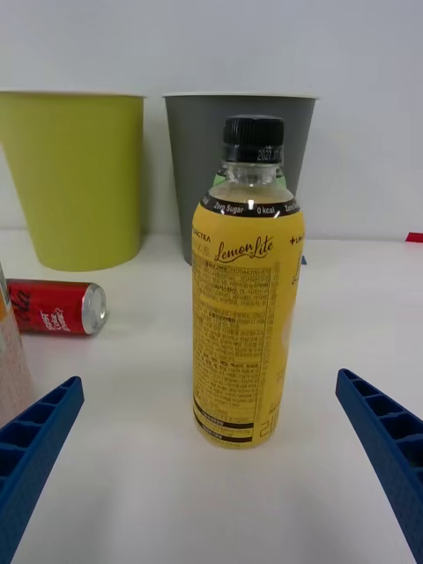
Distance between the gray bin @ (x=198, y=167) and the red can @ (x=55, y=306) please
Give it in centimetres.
approx. 23.6 centimetres
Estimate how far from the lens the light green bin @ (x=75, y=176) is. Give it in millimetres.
approx. 435 millimetres
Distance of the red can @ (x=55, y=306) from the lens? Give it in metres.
approx. 0.335 metres
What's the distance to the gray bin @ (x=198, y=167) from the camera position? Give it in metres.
approx. 0.432 metres
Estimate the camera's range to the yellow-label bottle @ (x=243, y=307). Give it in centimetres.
approx. 18.5 centimetres
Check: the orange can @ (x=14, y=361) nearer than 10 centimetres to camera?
no
